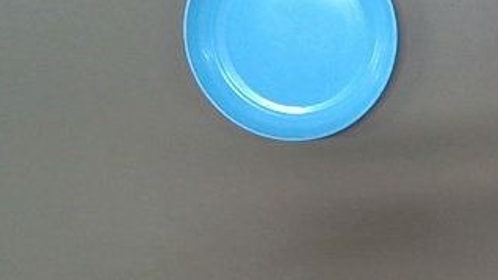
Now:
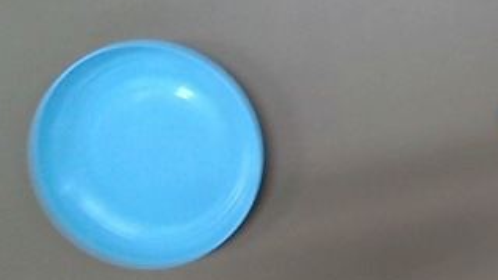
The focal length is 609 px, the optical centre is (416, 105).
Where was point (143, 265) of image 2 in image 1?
[270, 136]
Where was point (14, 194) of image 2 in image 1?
[158, 55]
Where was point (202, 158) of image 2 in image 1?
[336, 46]
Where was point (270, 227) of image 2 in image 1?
[388, 119]
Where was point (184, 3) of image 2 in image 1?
out of view
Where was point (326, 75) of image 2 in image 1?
out of view
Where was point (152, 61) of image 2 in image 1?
out of view
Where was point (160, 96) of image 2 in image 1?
out of view
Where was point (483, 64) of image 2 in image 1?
out of view
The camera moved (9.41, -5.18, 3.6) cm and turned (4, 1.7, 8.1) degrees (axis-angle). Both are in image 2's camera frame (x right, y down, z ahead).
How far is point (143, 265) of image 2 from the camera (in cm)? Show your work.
Same point in image 1: (270, 136)
Lens distortion: small
Without the rotation = (270, 136) rotated by (-4, -1.7, -8.1) degrees = (259, 201)
Disparity in x = 259 − 143 = 116 px
Pixels from centre = 259 − 416 = -157 px
Depth = (focal length × move right − pixels from centre × move ahead) / disparity = (609 × 9.41 − (-157) × 3.6) / 116 = (5730.69 − (-565.2)) / 116 = 6295.89 / 116 = 54.3 cm
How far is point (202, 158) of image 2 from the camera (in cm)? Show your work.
Same point in image 1: (336, 46)
Lens distortion: small
Without the rotation = (336, 46) rotated by (-4, -1.7, -8.1) degrees = (313, 102)
Disparity in x = 313 − 202 = 111 px
Pixels from centre = 313 − 416 = -103 px
Depth = (focal length × move right − pixels from centre × move ahead) / disparity = (609 × 9.41 − (-103) × 3.6) / 111 = (5730.69 − (-370.8)) / 111 = 6101.49 / 111 = 55.0 cm
